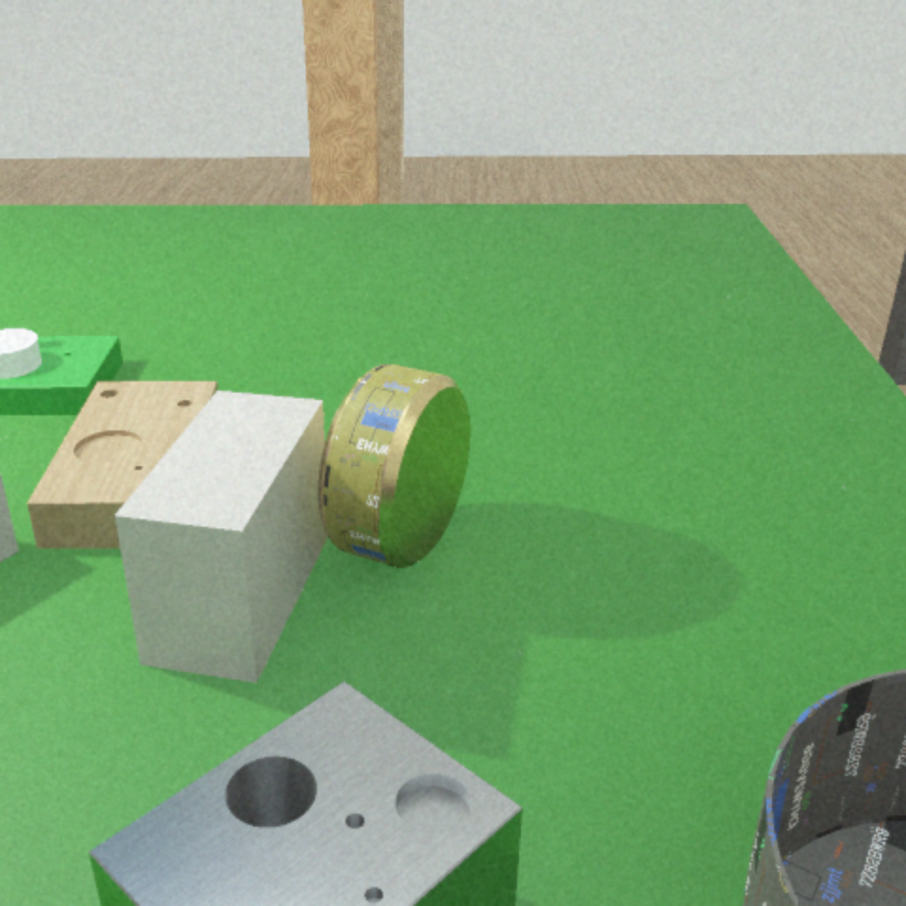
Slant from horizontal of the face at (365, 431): 43°
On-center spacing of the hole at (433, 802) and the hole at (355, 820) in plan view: 0.8 inches
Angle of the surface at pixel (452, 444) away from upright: 0°
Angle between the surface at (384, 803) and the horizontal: 0°
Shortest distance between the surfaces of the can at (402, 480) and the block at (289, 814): 4.5 inches
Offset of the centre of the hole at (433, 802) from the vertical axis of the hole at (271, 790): 1.7 inches
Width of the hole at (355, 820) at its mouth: 0.2 inches
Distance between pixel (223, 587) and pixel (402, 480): 3.4 inches
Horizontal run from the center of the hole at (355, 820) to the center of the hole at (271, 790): 1.0 inches
